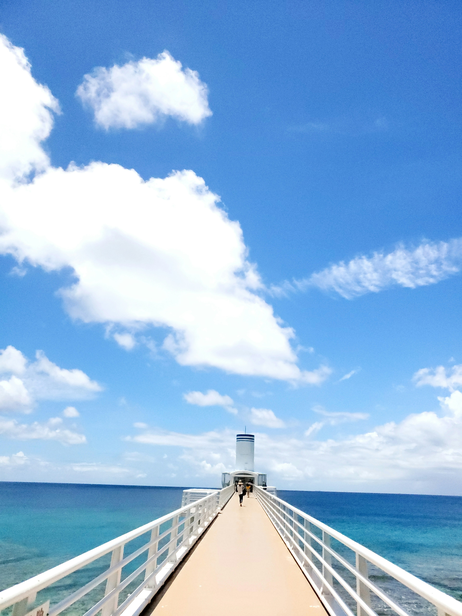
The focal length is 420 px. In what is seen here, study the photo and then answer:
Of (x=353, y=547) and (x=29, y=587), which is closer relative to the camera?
(x=29, y=587)

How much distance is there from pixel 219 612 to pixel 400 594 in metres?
16.5

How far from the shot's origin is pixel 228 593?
6.12m

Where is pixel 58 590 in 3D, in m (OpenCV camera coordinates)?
(-8.08, 13.26, 19.53)

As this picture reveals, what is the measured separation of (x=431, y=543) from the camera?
45.0m

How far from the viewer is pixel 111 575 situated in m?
4.43

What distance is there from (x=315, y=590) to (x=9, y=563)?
3183 centimetres

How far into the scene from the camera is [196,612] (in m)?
5.21

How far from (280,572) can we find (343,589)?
13.7 m

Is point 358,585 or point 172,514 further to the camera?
point 172,514

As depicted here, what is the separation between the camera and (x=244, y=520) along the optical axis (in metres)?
16.5

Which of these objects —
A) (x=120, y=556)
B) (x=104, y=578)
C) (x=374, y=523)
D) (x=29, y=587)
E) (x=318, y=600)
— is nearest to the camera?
(x=29, y=587)

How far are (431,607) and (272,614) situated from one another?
1576 centimetres

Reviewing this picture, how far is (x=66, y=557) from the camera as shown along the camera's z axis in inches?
1227

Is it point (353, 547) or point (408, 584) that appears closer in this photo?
point (408, 584)

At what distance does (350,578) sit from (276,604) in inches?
742

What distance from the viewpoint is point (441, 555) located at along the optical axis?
3575 cm

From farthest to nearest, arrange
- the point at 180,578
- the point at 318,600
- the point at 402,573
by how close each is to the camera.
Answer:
the point at 180,578
the point at 318,600
the point at 402,573

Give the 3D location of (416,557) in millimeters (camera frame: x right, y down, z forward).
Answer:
(14988, 20220, 33688)

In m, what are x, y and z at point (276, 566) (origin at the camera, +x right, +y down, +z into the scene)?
(0.89, 5.06, 8.16)

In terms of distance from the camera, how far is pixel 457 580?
2444 cm

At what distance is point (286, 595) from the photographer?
20.1ft

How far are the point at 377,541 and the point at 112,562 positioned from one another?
47.0m
